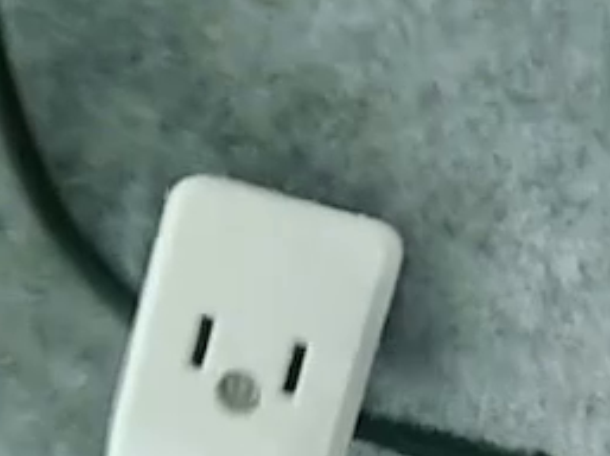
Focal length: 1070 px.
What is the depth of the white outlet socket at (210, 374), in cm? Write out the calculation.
Real size ~ 3.4 cm
Endpoints: (127, 351), (358, 417)
Apparent size = sqrt((358 - 127)**2 + (417 - 351)**2) = 240 px
Depth = focal length * real size / apparent size = 1070 * 3.4 / 240 = 15.2 cm
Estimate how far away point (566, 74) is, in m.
0.146
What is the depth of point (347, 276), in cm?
14.6
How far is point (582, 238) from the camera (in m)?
0.150
